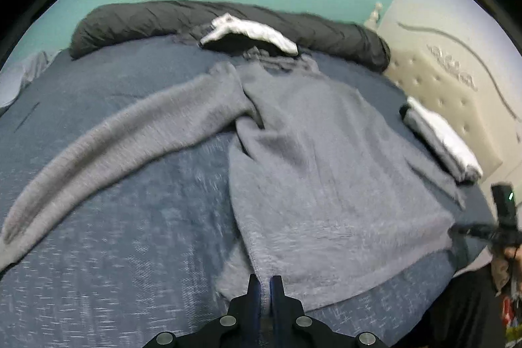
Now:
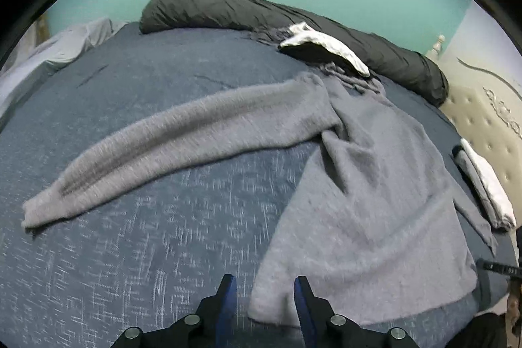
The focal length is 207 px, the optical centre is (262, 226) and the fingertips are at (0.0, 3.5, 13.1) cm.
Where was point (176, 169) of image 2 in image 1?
[88, 195]
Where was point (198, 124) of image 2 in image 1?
[105, 146]
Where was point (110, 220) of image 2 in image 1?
[44, 257]
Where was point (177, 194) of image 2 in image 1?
[91, 220]
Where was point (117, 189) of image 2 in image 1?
[45, 227]
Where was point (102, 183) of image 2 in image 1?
[34, 224]
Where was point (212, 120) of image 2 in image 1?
[118, 137]
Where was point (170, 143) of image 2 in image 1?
[83, 171]
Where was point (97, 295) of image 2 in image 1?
[45, 326]
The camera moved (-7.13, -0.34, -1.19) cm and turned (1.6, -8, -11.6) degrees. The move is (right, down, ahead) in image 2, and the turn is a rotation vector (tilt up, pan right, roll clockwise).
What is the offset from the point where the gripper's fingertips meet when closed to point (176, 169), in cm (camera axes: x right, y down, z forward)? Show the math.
Same point in image 1: (88, 195)
Lens distortion: too large to triangulate
Depth: about 23.0 cm
Right of the camera: about -10.5 cm
Down from the camera: about -7.0 cm
From the fingertips = (right, down, depth) - fingertips = (-10.5, -7.0, 23.0) - (0.0, 3.5, 13.1) = (-10.5, -10.5, 9.9) cm
Between the fingers? no
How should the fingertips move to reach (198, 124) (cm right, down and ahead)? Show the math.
Same point in image 1: (105, 146)
Lens distortion: too large to triangulate
Depth: about 24.8 cm
Right of the camera: about -8.8 cm
Down from the camera: about -13.9 cm
From the fingertips = (right, down, depth) - fingertips = (-8.8, -13.9, 24.8) - (0.0, 3.5, 13.1) = (-8.8, -17.4, 11.7) cm
Between the fingers? no
